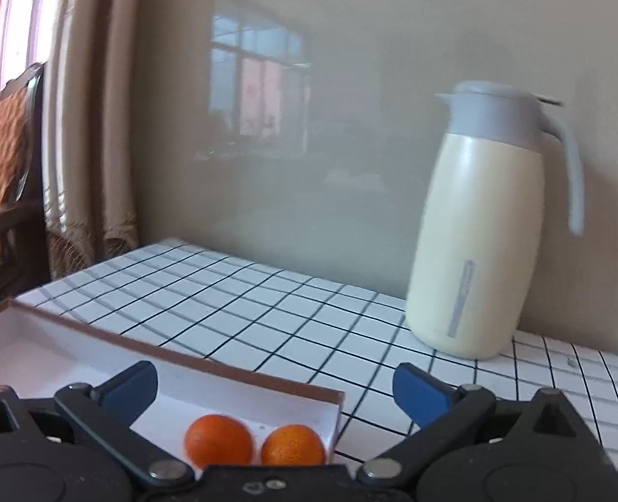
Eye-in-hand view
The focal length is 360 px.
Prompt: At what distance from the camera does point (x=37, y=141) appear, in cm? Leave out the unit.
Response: 59.8

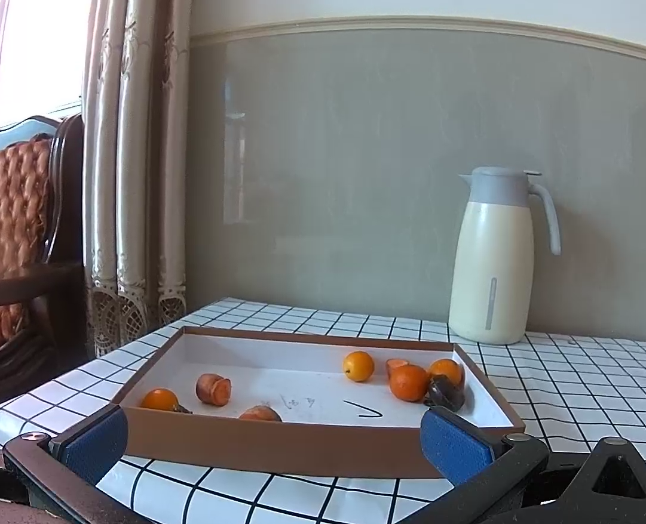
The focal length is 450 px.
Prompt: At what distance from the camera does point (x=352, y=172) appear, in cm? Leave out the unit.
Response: 81.7

